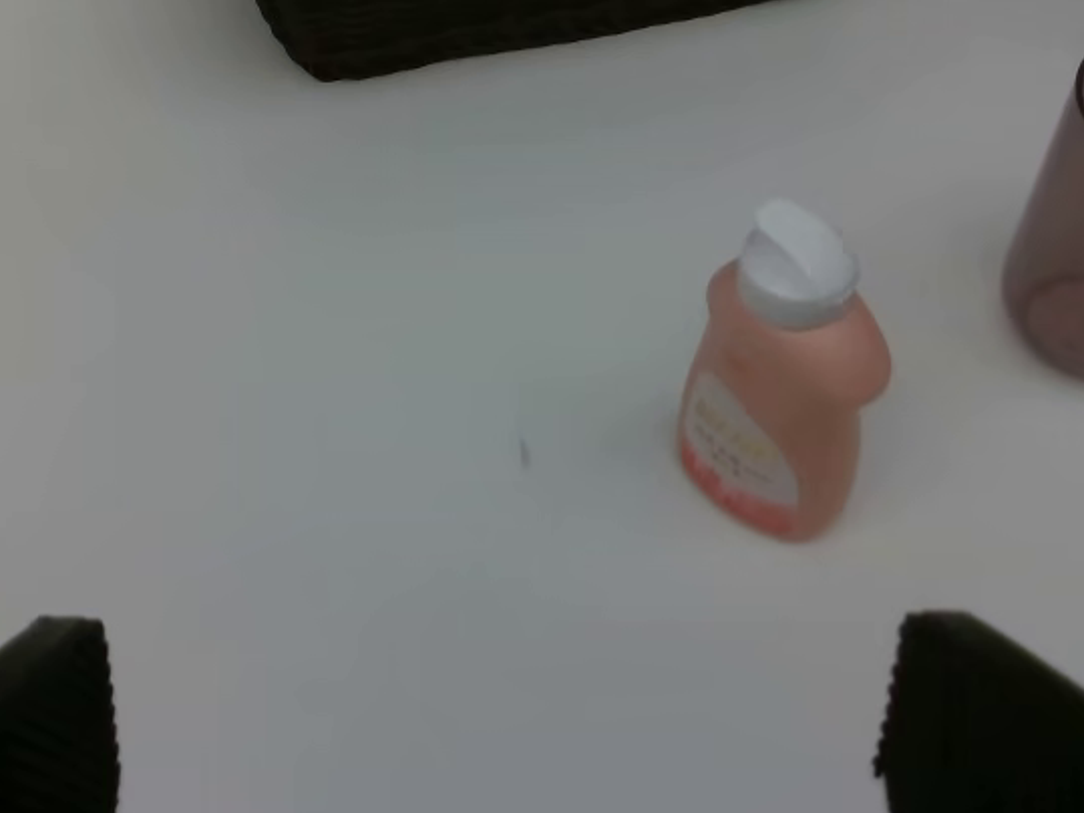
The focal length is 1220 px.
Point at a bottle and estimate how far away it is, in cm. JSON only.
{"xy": [779, 401], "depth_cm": 31.9}
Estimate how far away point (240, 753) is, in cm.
34.0
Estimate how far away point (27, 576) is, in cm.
37.3
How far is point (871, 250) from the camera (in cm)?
43.5
